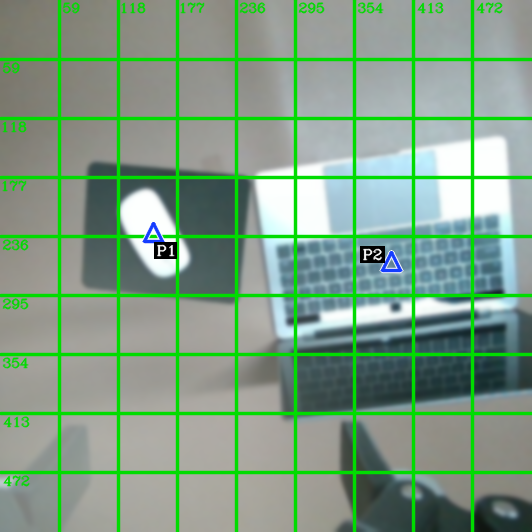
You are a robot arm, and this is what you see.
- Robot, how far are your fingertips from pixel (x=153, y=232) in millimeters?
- 385mm
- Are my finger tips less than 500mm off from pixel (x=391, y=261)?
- yes
